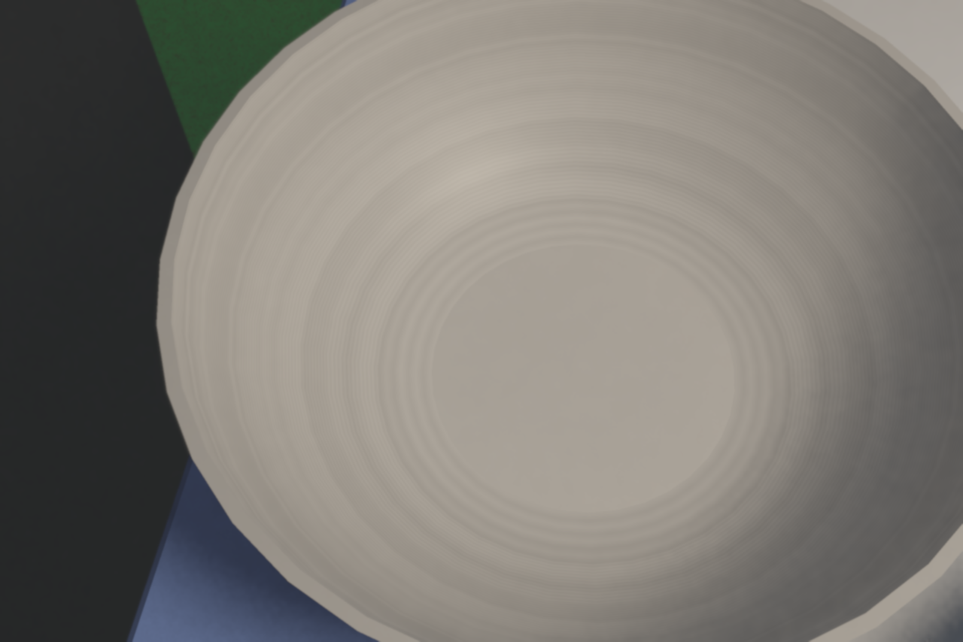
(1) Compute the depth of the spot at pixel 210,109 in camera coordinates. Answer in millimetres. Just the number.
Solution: 1517
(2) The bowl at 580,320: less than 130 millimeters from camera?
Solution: No
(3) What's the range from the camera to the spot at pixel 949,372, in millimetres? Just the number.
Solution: 269
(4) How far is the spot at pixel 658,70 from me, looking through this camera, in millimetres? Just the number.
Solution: 320
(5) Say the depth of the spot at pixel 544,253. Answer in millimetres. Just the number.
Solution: 323
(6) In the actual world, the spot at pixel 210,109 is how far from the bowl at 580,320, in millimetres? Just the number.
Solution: 1286
